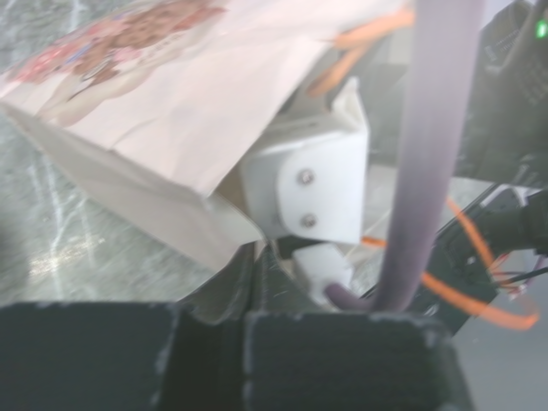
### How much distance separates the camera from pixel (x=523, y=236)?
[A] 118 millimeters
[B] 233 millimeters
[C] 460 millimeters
C

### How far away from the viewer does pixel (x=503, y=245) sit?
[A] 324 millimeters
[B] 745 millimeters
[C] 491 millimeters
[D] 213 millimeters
C

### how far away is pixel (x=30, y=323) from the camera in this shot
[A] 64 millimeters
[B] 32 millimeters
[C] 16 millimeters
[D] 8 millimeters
B

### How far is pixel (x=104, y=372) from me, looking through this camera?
30 millimeters

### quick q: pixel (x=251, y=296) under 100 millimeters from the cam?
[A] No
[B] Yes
B

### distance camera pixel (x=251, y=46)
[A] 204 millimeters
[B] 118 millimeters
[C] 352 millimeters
B

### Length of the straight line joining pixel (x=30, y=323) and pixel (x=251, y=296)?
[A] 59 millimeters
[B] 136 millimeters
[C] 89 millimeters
A

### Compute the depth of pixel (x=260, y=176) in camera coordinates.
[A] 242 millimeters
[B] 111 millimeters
B

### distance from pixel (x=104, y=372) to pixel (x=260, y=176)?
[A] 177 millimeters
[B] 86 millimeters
B

